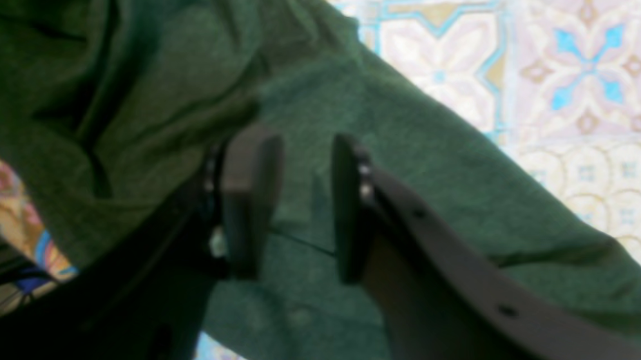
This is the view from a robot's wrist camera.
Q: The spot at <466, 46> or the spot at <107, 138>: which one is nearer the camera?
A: spot at <107, 138>
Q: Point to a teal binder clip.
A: Not in this picture.
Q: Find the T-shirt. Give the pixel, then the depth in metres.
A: <395, 125>, 0.19 metres
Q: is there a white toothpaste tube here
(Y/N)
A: N.
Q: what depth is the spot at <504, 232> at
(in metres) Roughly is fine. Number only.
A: 0.21
